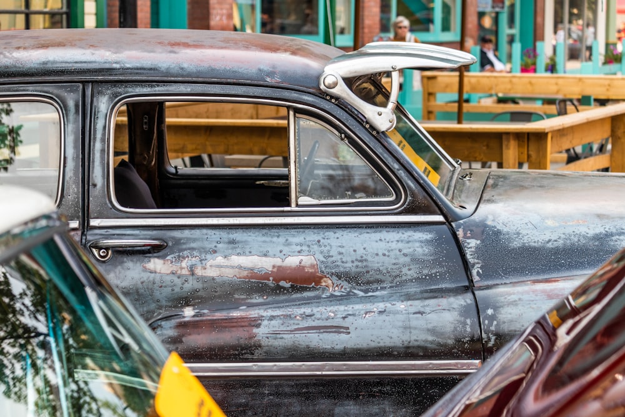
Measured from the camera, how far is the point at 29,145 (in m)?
3.36

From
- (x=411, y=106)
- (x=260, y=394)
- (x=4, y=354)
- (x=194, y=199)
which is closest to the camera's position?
(x=4, y=354)

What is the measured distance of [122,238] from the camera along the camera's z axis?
10.5 ft

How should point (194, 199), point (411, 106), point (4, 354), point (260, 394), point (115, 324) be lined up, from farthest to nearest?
point (411, 106)
point (194, 199)
point (260, 394)
point (115, 324)
point (4, 354)

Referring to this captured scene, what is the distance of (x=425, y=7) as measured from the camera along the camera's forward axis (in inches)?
746

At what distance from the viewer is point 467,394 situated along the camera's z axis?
2025 millimetres

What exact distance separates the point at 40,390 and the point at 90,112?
1.78 meters

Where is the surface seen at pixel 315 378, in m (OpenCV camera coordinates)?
(0.01, 0.61, 3.05)

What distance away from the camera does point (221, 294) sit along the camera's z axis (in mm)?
3197

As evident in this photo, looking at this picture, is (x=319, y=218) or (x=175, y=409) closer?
(x=175, y=409)

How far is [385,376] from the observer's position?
305 centimetres

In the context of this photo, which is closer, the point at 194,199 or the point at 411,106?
the point at 194,199

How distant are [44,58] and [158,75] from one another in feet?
1.47

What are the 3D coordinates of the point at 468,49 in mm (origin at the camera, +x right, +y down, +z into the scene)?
(3346, -3420, 18375)

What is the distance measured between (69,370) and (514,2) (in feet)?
72.5

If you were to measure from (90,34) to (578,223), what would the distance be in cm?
215

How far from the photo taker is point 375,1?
17.5m

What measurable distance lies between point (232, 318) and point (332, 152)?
0.74 meters

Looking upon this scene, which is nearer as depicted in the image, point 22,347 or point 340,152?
point 22,347

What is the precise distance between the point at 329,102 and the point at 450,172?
817mm

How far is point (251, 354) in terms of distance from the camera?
122 inches

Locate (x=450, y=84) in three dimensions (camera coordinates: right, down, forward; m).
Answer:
(1.82, -1.63, 11.23)

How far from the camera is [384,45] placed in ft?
11.8
